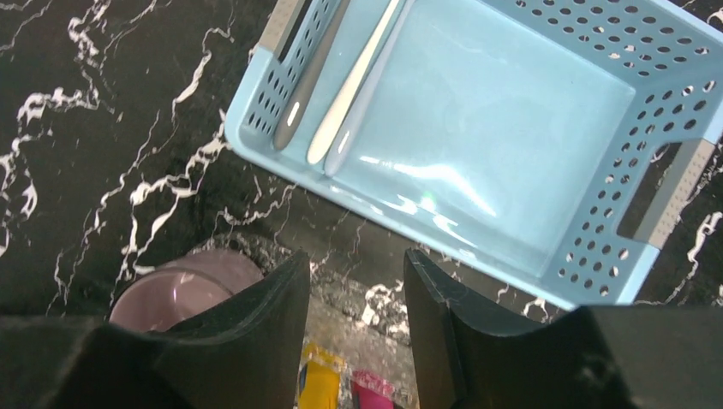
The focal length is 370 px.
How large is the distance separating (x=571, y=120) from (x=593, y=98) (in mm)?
27

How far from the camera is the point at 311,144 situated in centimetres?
30.7

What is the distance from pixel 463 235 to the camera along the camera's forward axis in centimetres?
32.4

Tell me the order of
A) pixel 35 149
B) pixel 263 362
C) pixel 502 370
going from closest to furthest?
pixel 502 370 → pixel 263 362 → pixel 35 149

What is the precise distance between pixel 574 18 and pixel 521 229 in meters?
0.172

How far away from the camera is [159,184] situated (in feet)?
1.010

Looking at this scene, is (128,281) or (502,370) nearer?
(502,370)

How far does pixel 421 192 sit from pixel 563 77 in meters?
0.159

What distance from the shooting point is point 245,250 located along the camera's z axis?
0.316m

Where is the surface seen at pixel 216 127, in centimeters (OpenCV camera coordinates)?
(-12.0, -6.4, 30.8)

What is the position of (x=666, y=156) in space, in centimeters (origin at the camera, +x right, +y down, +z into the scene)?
(22.9, -3.6, 27.6)

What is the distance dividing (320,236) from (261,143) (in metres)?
0.094

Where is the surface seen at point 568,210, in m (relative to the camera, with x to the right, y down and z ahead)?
(0.185, 0.005, 0.329)

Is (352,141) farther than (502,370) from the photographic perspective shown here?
Yes

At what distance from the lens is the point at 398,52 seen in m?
0.310

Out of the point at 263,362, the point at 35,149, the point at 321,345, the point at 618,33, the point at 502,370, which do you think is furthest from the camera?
the point at 35,149

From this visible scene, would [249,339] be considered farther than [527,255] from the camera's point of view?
No

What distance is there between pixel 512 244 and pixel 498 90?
13.5 cm

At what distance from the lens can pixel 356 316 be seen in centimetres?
32.6

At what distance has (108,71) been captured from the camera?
29.9cm

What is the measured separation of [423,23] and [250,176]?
0.193 m

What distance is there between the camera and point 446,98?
31.5 cm

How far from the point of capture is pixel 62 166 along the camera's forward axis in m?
0.302
